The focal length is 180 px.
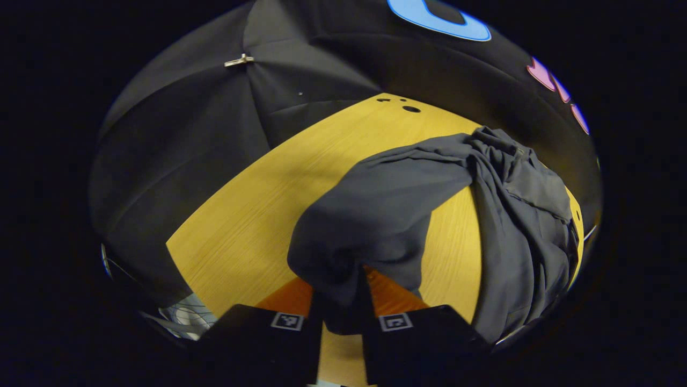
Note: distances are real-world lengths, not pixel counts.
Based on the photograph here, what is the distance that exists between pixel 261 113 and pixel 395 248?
60.4 cm

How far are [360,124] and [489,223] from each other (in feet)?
1.060

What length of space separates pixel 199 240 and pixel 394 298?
236 mm

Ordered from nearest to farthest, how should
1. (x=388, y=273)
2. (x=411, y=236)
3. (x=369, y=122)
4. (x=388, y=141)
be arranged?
(x=388, y=273)
(x=411, y=236)
(x=388, y=141)
(x=369, y=122)

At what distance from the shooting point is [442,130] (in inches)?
13.23

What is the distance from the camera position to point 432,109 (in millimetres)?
423

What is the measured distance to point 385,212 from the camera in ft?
0.579

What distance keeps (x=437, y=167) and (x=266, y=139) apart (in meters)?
0.559

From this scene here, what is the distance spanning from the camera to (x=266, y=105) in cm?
46.9

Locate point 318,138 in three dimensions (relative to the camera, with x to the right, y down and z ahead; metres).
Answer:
(-0.046, -0.127, 0.306)

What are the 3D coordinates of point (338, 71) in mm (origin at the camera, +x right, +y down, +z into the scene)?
(-14, -492, 439)

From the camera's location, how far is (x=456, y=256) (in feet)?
0.501

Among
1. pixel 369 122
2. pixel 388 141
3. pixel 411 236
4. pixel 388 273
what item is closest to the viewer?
pixel 388 273

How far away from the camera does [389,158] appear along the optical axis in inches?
9.15

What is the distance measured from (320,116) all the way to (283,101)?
15.5cm

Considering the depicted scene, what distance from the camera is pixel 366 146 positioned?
0.947 ft

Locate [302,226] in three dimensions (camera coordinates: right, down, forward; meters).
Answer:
(-0.042, 0.033, 0.172)

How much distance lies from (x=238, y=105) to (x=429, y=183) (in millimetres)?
589

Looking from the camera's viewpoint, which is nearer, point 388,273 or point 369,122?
point 388,273

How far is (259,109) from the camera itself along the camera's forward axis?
18.33 inches

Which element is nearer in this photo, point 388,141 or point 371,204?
point 371,204

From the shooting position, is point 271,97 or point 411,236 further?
point 271,97

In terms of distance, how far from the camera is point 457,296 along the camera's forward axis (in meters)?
0.122
